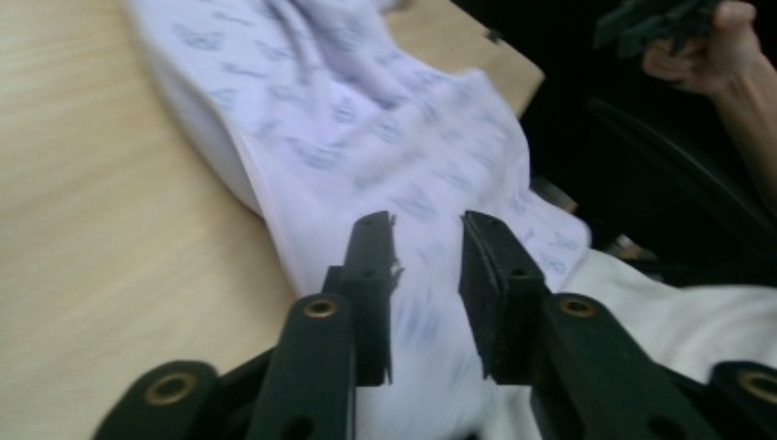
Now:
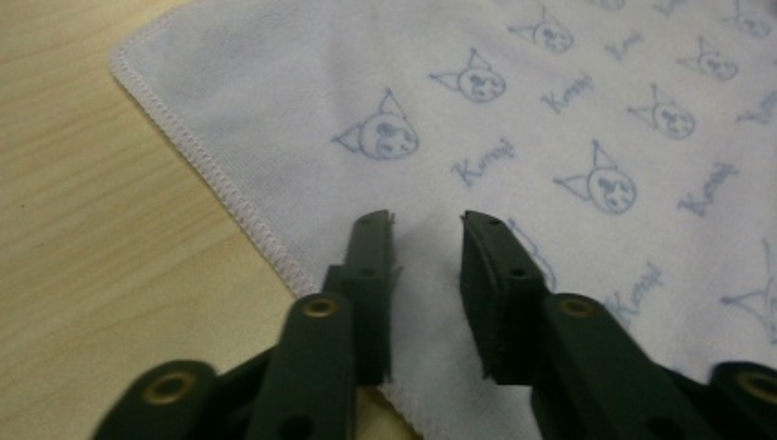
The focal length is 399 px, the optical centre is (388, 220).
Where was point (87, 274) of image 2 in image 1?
out of view
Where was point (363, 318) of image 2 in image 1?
on the gripper
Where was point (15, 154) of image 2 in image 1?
out of view
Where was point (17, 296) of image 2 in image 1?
out of view
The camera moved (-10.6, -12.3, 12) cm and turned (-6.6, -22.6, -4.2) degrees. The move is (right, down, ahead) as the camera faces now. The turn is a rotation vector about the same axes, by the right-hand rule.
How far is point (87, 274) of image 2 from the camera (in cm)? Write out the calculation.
In image 1: out of view, so can't triangulate
Estimated depth ≈ 10.5 cm
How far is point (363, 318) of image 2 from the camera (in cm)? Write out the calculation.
In image 1: it moves with the camera, so can't triangulate
Estimated depth ≈ 7.5 cm
